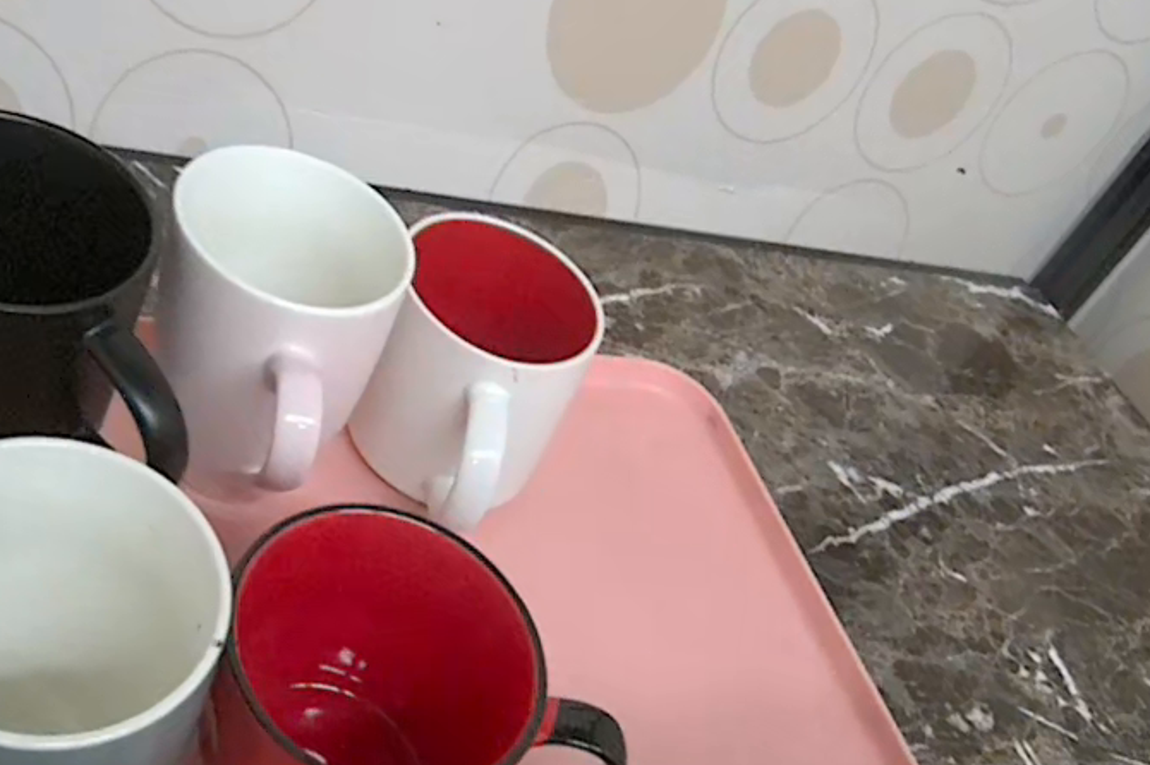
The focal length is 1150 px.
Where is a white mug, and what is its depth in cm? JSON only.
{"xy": [285, 256], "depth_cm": 41.2}
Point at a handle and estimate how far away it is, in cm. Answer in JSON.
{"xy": [114, 342], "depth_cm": 32.8}
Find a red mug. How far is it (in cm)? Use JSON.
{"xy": [376, 714], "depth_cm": 36.9}
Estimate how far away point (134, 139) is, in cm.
58.8
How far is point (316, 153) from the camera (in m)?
0.622
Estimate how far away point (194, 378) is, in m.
0.379
